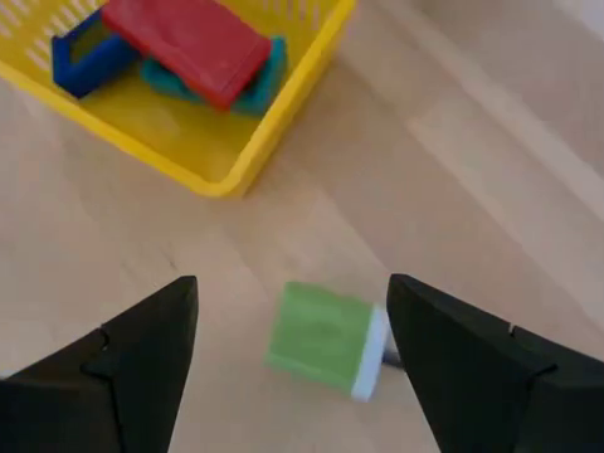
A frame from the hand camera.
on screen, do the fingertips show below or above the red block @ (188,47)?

Below.

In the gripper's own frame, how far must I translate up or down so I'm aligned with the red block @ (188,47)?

Up 65 mm.

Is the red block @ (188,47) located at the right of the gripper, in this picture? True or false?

False.

